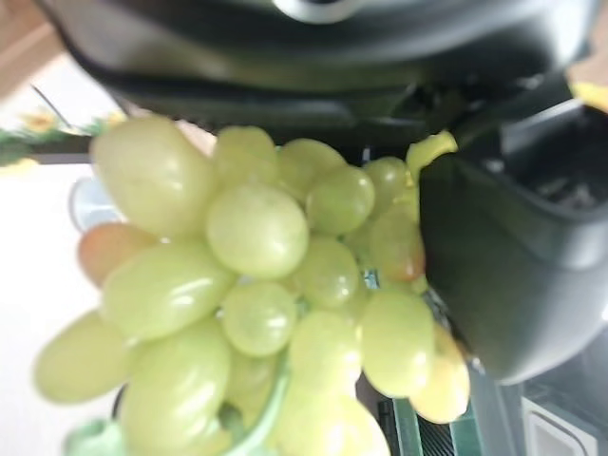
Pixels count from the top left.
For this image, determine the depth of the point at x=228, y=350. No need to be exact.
That's 6 cm.
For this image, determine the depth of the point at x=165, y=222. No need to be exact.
That's 6 cm.
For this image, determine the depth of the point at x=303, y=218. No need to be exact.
That's 7 cm.
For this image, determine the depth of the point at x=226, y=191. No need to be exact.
That's 6 cm.
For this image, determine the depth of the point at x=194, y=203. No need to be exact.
That's 6 cm.
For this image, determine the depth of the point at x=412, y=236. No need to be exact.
That's 7 cm.
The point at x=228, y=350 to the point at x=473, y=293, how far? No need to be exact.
Around 6 cm.
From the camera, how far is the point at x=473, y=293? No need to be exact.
6 cm or so.
